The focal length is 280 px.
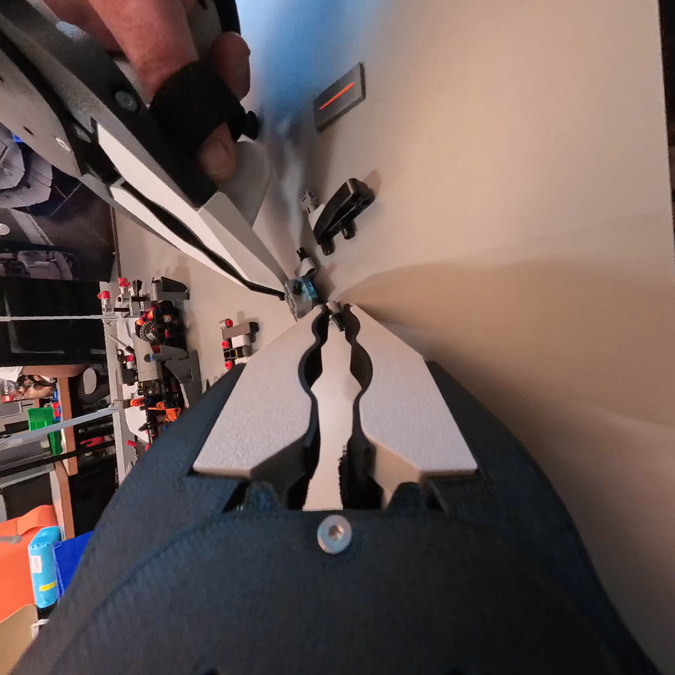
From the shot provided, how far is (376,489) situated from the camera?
0.149 meters

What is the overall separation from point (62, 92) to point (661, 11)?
18.5cm

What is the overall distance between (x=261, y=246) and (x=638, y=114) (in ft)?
0.465

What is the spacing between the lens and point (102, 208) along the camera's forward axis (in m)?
0.471

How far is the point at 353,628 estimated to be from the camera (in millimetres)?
40

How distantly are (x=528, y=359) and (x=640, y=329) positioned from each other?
0.097 feet

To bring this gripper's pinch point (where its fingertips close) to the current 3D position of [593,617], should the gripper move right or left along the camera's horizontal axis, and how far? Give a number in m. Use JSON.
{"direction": "right", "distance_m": 0.039}

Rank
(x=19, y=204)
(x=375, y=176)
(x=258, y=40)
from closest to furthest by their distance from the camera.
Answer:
(x=375, y=176)
(x=258, y=40)
(x=19, y=204)

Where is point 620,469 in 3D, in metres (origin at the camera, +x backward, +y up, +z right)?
(-0.088, -0.041, 0.088)

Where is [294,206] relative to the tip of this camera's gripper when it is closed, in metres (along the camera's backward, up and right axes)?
(-0.026, 0.067, -0.027)

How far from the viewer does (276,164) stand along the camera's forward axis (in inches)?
7.33

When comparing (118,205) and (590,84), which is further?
(118,205)

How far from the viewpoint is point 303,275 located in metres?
0.164

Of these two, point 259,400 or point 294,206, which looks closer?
point 259,400

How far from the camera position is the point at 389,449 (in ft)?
0.219

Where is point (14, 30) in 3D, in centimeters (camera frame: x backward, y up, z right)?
(-8.5, 9.2, -9.6)

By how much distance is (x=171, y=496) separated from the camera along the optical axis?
0.058m

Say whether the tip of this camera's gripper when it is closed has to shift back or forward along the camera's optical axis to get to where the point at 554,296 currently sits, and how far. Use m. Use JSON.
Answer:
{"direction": "back", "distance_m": 0.056}

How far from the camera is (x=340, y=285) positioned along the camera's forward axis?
0.158m

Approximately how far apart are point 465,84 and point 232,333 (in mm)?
191

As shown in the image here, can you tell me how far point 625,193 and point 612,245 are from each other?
1.5 cm

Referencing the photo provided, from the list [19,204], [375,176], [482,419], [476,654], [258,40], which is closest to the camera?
[476,654]

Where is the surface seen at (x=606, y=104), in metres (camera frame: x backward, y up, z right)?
(-0.084, 0.070, 0.080)

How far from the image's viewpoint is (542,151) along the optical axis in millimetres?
95

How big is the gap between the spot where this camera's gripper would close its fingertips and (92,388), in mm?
1351

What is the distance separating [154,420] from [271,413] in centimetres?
28.4

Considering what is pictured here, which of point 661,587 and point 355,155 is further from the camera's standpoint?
point 355,155
